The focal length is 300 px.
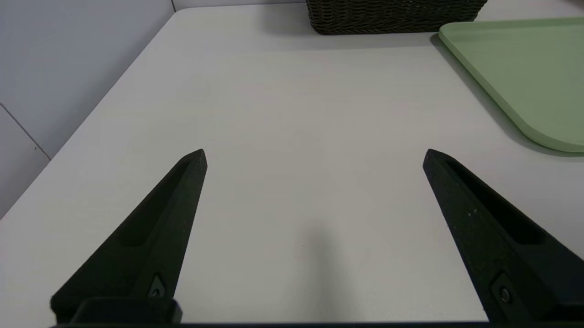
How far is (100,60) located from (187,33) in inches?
5.90

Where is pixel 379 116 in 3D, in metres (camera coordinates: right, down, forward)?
(0.088, -0.049, 0.292)

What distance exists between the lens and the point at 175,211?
0.287 feet

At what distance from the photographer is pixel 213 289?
0.177m

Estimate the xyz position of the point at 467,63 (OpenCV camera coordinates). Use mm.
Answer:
(206, -120, 340)

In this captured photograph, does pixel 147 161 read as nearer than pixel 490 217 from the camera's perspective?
No

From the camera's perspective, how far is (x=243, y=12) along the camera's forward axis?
1.749 ft

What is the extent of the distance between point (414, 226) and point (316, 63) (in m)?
0.253

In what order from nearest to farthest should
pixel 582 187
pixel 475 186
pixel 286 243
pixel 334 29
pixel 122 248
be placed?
pixel 122 248 < pixel 475 186 < pixel 286 243 < pixel 582 187 < pixel 334 29

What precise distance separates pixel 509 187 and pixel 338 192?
5.13 inches

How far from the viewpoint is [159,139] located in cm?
28.3

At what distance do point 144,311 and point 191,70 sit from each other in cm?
37.1

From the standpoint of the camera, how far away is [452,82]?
332mm

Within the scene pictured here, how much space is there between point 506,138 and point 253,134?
230 millimetres

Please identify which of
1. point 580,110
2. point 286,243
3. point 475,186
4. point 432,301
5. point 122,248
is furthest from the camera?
point 580,110

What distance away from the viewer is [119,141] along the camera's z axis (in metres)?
0.284

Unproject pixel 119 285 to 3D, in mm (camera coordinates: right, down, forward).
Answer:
(-37, 26, 63)

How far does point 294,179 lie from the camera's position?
23.8 centimetres

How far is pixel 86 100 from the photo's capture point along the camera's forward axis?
34.5 centimetres

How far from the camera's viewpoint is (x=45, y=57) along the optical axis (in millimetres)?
296

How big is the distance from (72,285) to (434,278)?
17.9 centimetres

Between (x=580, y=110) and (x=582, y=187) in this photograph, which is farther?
(x=580, y=110)
